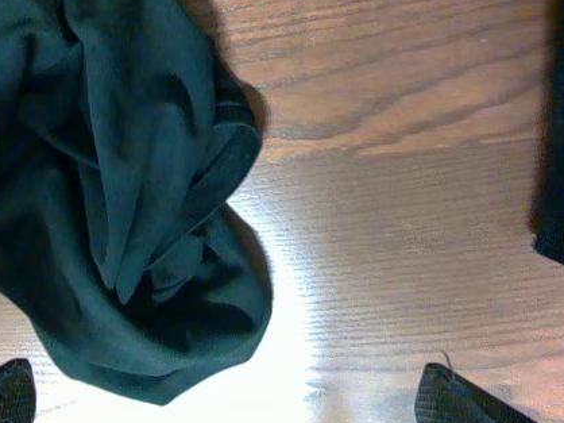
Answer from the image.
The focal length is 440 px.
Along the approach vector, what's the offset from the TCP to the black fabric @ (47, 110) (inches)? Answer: 7.7
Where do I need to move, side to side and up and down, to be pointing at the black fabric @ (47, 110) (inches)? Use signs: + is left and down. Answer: [+4.2, -1.2]
